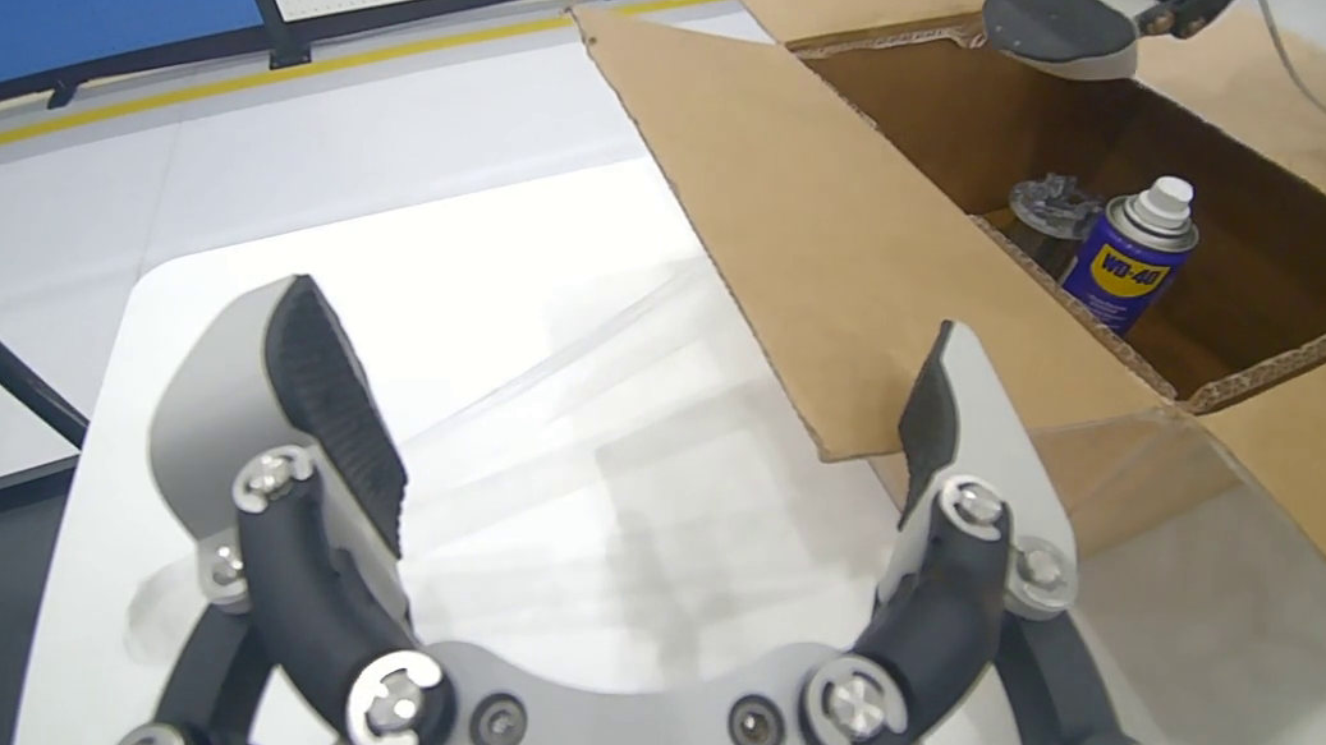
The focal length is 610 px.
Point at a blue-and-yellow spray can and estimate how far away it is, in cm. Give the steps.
Pixel: (1131, 257)
Endpoints: (1098, 216), (1173, 275)
Span in the image = √((1173 - 1098)² + (275 - 216)²) = 95 px
Actual span ≈ 4.6 cm
Depth = focal length × actual span / span in the image = 610 × 4.6 / 95 = 29.5 cm
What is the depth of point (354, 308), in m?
0.411
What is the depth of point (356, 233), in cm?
46.2
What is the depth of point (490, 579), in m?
0.291
